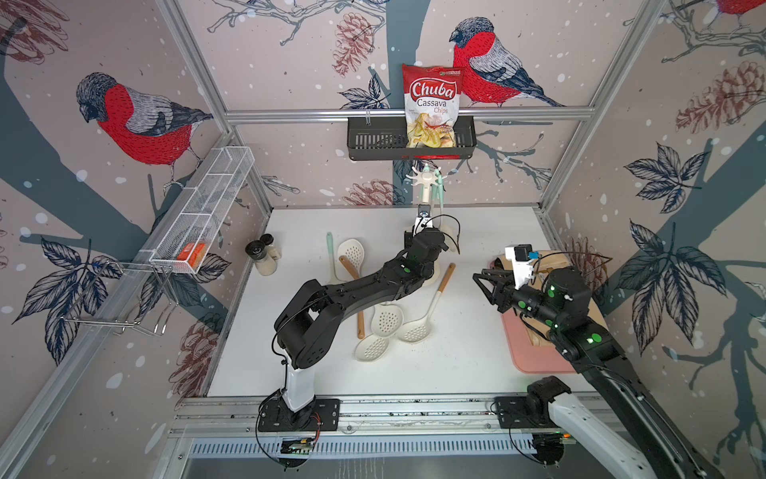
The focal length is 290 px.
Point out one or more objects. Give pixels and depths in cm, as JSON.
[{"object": "cream salt shaker", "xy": [274, 253], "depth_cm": 103.2}, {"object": "wire hook rack", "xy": [125, 295], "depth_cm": 57.3}, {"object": "Chuba cassava chips bag", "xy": [433, 94], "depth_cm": 83.0}, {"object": "red orange packet", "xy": [194, 253], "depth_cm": 66.8}, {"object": "black lid pepper shaker", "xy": [255, 249], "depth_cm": 95.7}]
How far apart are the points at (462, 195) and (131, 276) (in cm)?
109.4
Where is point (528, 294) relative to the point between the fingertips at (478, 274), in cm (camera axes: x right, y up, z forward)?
7.5, -2.8, -10.2
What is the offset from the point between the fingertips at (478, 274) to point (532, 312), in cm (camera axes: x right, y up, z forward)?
7.8, -6.1, -11.3
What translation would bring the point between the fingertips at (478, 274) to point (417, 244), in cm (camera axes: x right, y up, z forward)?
-15.2, 7.5, -6.5
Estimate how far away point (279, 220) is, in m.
1.214
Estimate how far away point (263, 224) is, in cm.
123.7
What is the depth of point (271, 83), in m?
0.903
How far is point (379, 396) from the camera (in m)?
0.779
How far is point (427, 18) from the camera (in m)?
0.780
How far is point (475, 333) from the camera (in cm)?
88.6
